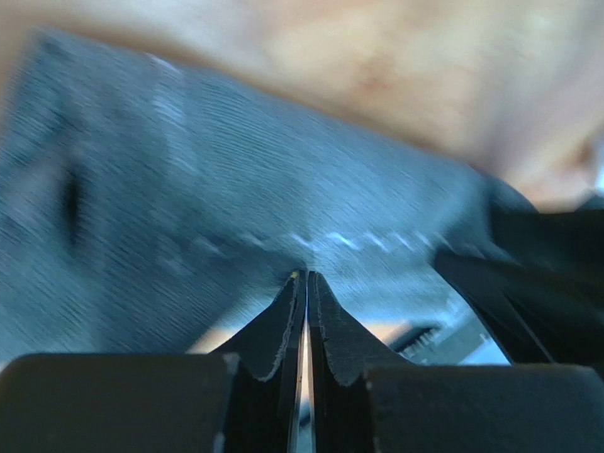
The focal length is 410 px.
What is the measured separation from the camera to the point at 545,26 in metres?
0.184

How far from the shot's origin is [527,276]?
175 millimetres

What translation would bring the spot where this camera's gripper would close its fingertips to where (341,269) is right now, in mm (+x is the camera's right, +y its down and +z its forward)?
(15, -3, 19)

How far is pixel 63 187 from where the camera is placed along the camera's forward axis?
0.334 ft

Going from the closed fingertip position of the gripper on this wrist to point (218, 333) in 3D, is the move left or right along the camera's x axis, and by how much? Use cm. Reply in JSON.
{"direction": "left", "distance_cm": 3.0}

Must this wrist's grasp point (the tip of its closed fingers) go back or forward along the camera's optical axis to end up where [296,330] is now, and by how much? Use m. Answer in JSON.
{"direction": "back", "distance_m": 0.055}

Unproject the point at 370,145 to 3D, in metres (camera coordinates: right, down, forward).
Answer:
(0.026, -0.031, 0.156)

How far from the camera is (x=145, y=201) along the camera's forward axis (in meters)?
0.113

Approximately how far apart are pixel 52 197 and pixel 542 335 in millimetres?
192

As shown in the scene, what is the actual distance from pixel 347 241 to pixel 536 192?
0.203 m

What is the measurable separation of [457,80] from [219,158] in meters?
0.112

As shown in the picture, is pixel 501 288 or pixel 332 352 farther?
pixel 501 288

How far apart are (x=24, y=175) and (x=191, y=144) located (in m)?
0.040

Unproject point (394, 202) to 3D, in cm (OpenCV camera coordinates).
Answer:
(3.9, -1.0, 17.1)

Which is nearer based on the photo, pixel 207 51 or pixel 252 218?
pixel 207 51

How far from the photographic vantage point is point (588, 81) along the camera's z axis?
0.785 ft

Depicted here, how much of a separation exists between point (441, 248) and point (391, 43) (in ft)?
0.346

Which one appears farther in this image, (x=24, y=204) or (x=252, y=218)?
(x=252, y=218)

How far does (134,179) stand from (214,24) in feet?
0.149

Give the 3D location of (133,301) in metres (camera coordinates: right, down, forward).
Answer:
(-0.049, 0.022, 0.120)

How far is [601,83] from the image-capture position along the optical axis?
0.250 m

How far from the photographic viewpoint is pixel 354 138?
0.491ft

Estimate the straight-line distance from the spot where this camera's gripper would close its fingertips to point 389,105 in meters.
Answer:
0.075

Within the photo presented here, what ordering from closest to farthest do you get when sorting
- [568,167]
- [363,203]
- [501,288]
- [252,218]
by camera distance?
1. [252,218]
2. [363,203]
3. [501,288]
4. [568,167]

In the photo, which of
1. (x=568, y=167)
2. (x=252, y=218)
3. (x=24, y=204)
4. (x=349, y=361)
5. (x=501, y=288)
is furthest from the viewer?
(x=568, y=167)

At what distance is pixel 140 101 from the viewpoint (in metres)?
0.102

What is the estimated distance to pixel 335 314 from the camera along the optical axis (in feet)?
0.333
